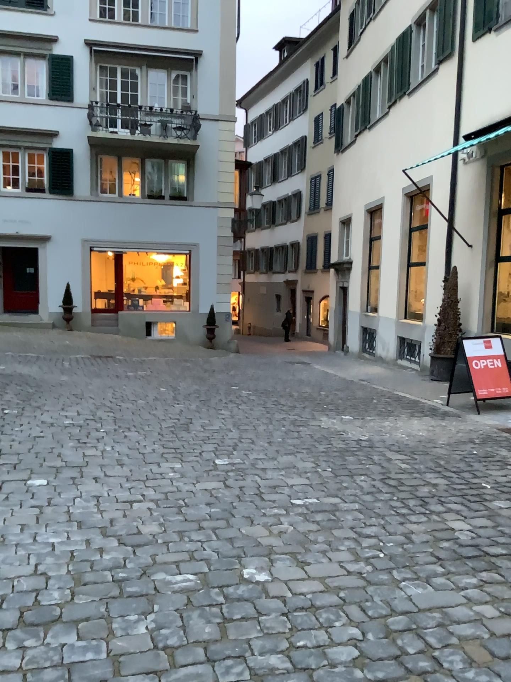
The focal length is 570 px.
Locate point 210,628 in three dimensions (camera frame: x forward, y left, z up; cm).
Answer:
(218, 17, -113)

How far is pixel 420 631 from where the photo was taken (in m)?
2.26

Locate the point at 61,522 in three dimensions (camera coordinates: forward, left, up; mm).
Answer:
(3064, 1043, -1017)

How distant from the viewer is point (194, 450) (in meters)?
4.70

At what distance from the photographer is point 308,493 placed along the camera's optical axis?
150 inches

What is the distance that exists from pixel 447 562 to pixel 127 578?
1.57 m

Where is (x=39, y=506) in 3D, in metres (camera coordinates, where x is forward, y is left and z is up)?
(3.26, 1.23, -0.99)

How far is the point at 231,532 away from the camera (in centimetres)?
309

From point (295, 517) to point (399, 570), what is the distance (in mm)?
777

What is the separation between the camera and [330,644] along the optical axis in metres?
2.14

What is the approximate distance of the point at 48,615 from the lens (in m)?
2.21

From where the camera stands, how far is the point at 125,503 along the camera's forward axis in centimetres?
340

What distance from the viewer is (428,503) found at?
370 centimetres

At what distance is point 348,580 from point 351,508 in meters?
0.95

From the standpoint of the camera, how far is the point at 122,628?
2.15 m
